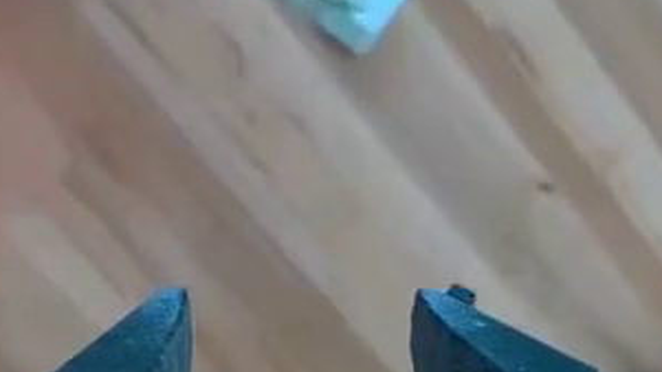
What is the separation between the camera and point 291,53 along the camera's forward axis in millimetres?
275

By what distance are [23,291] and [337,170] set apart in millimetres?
134

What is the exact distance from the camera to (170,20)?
263mm

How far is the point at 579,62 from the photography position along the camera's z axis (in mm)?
302

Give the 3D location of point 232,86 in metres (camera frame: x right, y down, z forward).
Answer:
(-0.039, -0.038, 0.272)

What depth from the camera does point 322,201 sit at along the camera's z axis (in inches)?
11.36

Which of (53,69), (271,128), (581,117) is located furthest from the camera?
(581,117)

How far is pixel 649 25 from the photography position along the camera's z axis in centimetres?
30.6

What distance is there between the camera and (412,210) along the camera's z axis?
29.8cm

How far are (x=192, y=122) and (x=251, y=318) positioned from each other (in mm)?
84

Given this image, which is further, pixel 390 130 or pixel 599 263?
pixel 599 263

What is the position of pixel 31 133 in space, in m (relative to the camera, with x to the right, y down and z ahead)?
(-0.114, -0.020, 0.258)

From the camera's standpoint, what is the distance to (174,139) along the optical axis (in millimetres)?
271

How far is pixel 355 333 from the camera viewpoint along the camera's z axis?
0.302m

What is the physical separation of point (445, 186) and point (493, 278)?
46mm

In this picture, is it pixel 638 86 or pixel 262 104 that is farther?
pixel 638 86

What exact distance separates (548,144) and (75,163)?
7.53 inches

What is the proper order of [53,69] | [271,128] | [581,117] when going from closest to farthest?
[53,69]
[271,128]
[581,117]

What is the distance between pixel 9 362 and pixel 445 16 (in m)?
0.221

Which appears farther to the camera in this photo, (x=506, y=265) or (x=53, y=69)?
(x=506, y=265)

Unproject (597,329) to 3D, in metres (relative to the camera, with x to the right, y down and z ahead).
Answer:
(0.115, 0.063, 0.326)

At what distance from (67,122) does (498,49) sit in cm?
17.2

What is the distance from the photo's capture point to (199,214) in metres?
0.278
